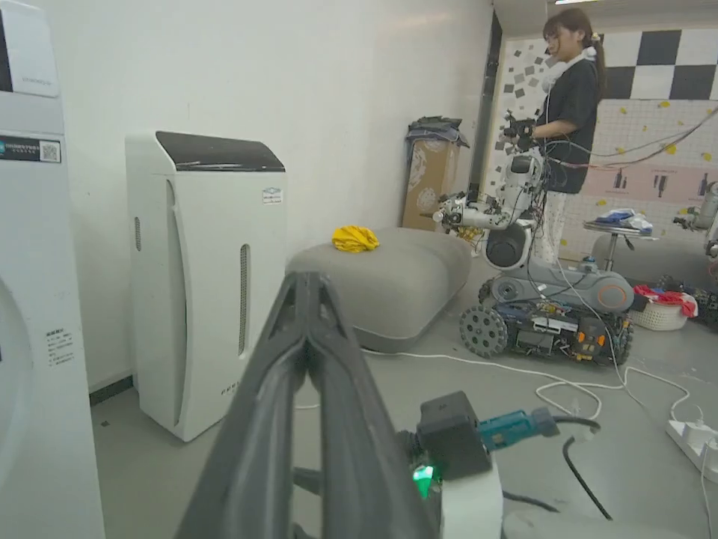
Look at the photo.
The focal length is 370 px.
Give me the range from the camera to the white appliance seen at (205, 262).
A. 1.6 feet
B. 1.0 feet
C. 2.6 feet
C
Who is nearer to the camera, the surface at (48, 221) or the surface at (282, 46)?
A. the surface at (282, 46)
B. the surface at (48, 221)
B
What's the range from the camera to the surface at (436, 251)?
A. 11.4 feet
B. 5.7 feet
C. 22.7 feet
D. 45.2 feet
B
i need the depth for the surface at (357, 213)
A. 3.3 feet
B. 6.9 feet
B
